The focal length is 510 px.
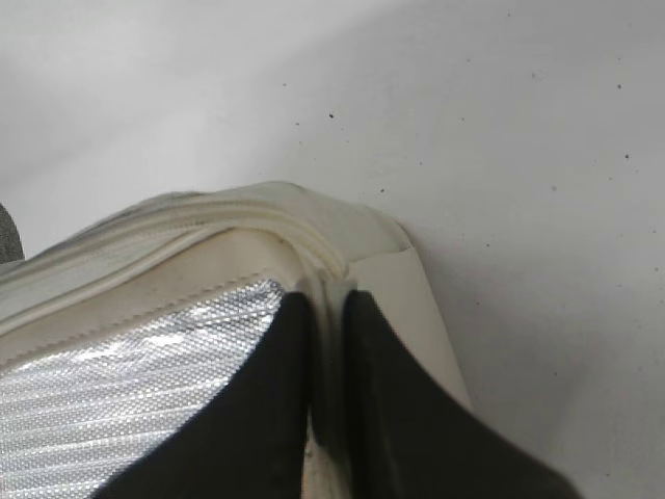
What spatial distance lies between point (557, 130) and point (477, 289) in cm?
7.7

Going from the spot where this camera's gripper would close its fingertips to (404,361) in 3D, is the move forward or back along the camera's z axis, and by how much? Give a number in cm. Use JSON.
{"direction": "back", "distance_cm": 3.3}

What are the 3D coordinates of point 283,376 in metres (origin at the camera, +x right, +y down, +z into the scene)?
(-0.008, 0.024, 0.084)

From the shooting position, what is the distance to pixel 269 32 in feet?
0.865

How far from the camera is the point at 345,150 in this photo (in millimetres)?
250

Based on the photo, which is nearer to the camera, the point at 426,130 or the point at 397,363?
the point at 397,363

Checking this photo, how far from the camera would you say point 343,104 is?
251 millimetres

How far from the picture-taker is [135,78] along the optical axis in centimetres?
28.9

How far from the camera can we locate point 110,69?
0.294 meters

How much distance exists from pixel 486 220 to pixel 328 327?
5.65 inches

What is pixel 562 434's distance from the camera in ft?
0.724

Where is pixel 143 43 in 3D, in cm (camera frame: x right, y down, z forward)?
(-10.7, -10.5, 28.8)

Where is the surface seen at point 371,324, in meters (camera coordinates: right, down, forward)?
(0.007, 0.019, 0.101)

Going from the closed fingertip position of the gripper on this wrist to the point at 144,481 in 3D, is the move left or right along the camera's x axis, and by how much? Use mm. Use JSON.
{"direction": "left", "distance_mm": 20}

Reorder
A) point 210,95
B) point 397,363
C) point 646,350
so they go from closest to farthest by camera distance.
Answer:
point 397,363, point 646,350, point 210,95

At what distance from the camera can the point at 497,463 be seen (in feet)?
0.198

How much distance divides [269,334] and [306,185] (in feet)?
0.540

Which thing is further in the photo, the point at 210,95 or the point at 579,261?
the point at 210,95

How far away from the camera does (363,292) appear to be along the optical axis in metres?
0.118

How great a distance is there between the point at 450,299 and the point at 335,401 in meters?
0.144

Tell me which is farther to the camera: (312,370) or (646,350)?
(646,350)

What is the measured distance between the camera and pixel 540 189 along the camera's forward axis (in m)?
0.223

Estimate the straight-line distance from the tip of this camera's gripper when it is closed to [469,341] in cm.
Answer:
12.9

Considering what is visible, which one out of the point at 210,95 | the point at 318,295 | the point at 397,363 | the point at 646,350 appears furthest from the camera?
the point at 210,95

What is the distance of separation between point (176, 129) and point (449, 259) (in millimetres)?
162

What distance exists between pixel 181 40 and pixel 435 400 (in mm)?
261

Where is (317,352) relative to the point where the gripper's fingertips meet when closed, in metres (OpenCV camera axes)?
(-0.002, -0.001, -0.017)
